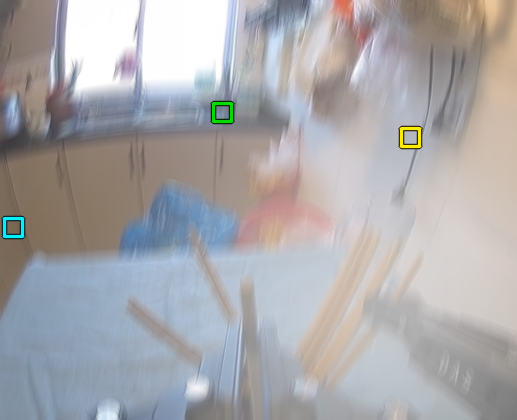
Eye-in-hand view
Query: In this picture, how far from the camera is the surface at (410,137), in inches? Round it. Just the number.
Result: 24
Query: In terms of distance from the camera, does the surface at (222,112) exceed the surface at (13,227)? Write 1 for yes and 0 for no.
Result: 1
